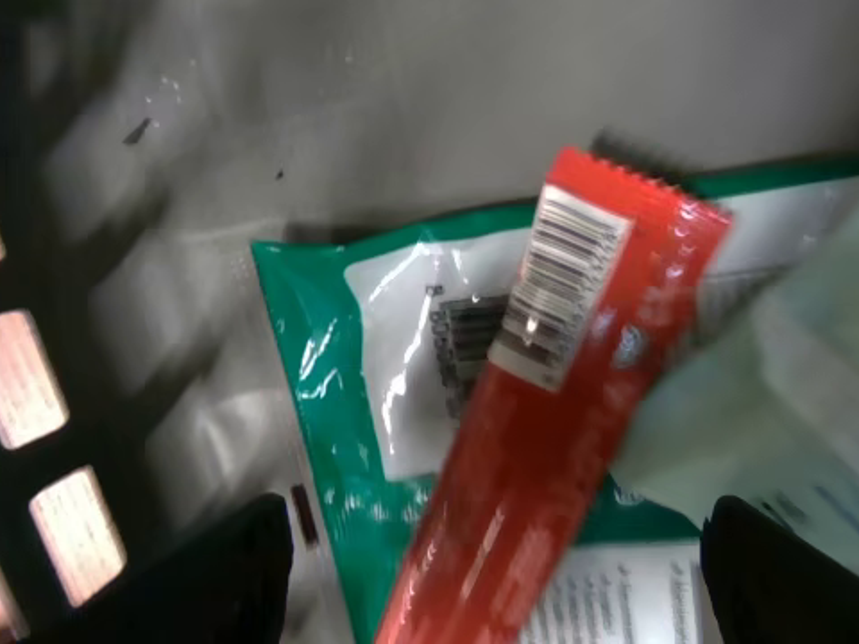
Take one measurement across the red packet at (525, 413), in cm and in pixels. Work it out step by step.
Real span ≈ 2.9 cm
Endpoints: (475, 395), (616, 448)
Apparent span = sqrt((616 - 475)^2 + (448 - 395)^2) = 151 px
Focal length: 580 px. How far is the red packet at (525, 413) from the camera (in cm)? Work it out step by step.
Distance = focal length * real span / apparent span = 580 * 2.9 / 151 = 11.1 cm
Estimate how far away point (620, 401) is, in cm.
10.9
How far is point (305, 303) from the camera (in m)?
0.12
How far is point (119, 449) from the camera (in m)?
0.13
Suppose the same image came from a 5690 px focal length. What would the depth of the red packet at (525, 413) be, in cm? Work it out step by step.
Distance = focal length * real span / apparent span = 5690 * 2.9 / 151 = 109.3 cm
